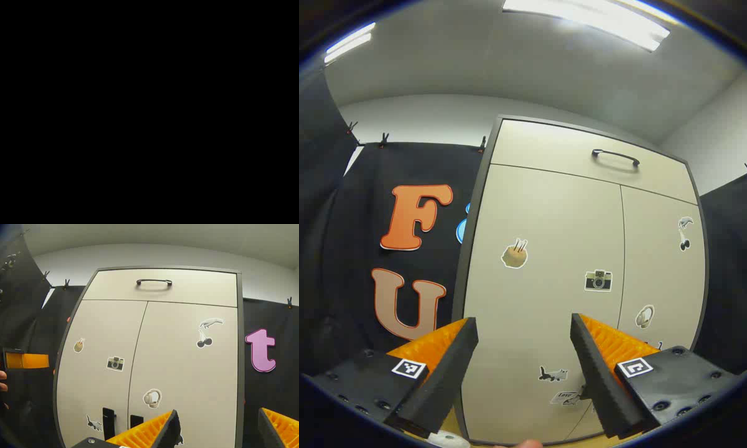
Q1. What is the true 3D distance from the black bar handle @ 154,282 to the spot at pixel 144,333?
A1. about 21 cm

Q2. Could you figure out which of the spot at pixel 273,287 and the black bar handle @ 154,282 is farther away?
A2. the spot at pixel 273,287

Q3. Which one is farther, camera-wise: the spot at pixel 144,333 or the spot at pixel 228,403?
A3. the spot at pixel 144,333

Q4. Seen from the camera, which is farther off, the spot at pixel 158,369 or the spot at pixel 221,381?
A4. the spot at pixel 158,369

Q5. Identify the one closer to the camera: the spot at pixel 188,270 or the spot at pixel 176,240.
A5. the spot at pixel 188,270

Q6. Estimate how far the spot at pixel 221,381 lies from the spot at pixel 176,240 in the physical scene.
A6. about 198 cm

